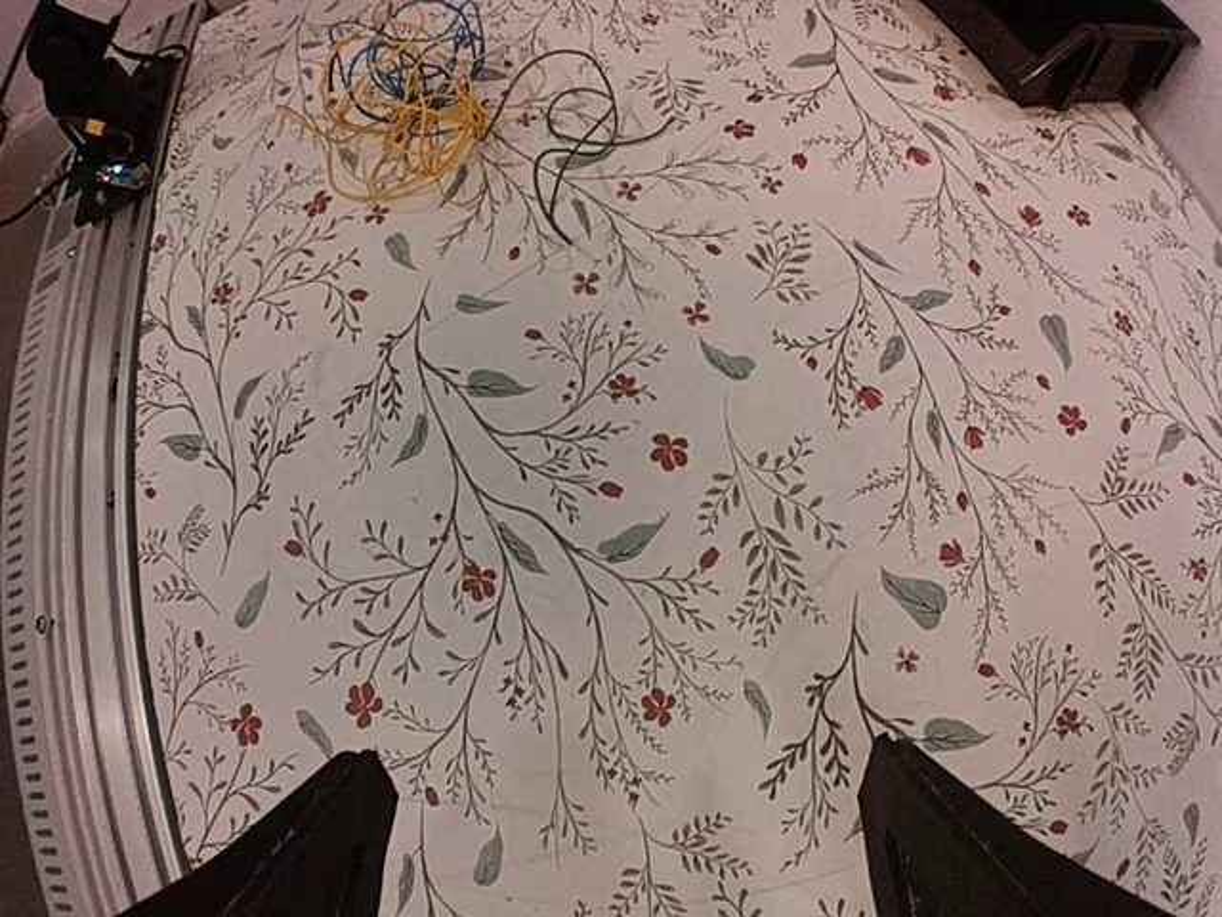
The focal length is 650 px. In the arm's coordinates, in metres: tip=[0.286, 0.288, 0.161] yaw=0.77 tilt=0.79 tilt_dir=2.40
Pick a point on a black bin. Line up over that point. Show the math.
Black bin: at (1054, 52)
Spot straight below the gripper: (646, 723)
Gap right in the picture ≈ 0.263 m
Gap up in the picture ≈ 0.333 m
Picture right, in the arm's axes = (cos(yaw), sin(yaw)) = (cos(0.77), sin(0.77)) = (0.718, 0.696)
Picture up, in the arm's axes = (-sin(yaw), cos(yaw)) = (-0.696, 0.718)
Move = gap right × picture right + gap up × picture up = 0.263 × (0.718, 0.696) + 0.333 × (-0.696, 0.718) = (-0.043, 0.422) m
Target = tip + move = (0.286, 0.288) + (-0.043, 0.422) = (0.243, 0.710) m
Distance to move = √((-0.043)² + 0.422²) = 0.424 m
Lined up to begin with (within 0.02 m)? 0.424 ≥ 0.02, so no
